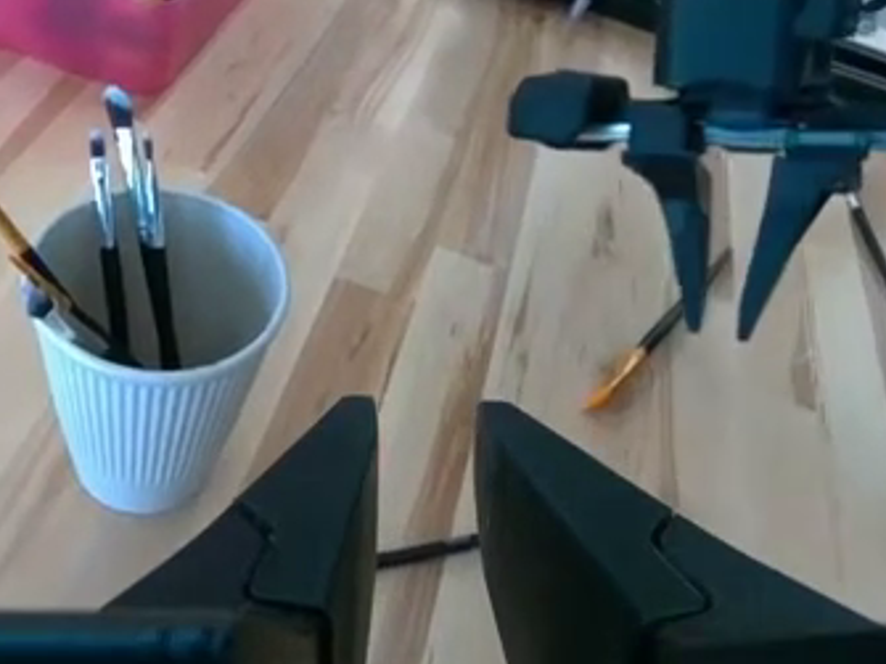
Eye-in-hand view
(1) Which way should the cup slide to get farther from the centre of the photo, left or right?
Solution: Left.
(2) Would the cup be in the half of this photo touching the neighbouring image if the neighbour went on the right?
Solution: No.
